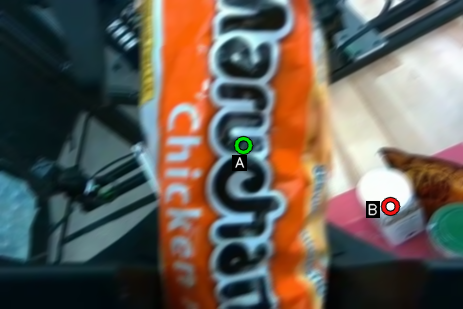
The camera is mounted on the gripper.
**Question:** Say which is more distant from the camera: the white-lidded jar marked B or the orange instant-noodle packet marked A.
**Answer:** the white-lidded jar

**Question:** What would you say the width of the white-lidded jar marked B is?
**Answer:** 1.8 in

